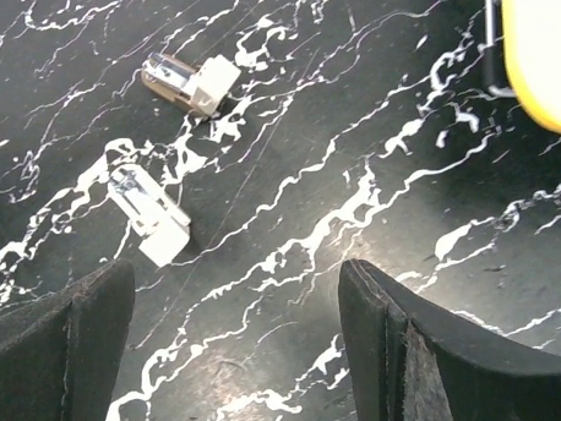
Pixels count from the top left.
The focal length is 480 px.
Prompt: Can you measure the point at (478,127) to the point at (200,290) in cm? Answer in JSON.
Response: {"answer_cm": 20.0}

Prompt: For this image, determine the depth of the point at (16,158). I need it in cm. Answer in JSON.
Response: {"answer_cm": 34.3}

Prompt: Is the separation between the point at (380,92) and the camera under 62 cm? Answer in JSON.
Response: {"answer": true}

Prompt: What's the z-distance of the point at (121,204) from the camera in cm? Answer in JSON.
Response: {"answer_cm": 31.4}

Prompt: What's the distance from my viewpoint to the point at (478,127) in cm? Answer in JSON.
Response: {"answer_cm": 30.1}

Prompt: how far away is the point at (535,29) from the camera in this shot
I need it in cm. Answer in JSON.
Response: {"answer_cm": 16.2}

